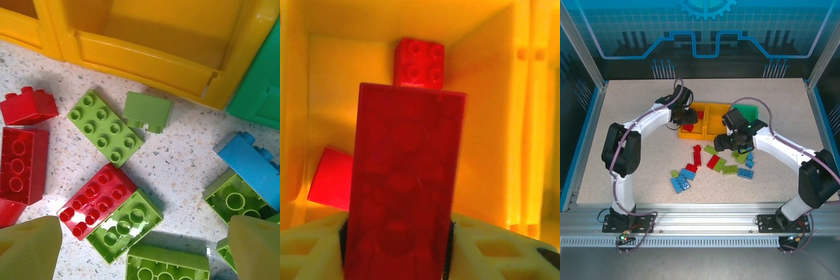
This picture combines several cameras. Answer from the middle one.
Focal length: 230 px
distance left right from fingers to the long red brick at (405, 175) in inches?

My estimate is 0.1 inches to the right.

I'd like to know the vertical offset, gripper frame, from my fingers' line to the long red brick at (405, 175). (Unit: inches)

1.2 inches up.

